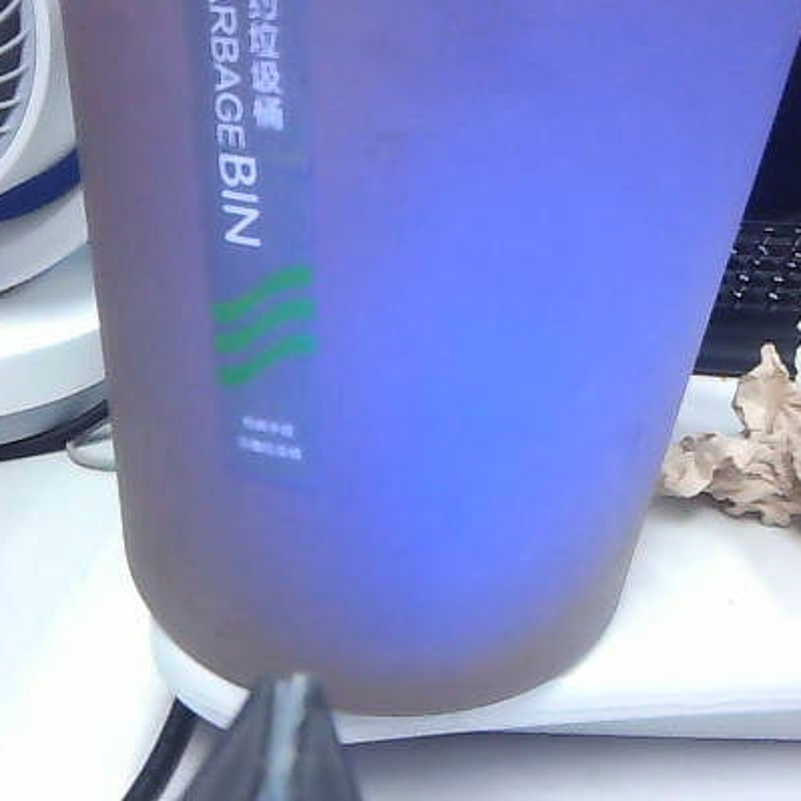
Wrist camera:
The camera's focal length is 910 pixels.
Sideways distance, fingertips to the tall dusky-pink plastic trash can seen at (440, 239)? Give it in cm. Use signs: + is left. -2.1
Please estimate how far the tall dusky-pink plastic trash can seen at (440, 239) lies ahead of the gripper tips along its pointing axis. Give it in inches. 3.9
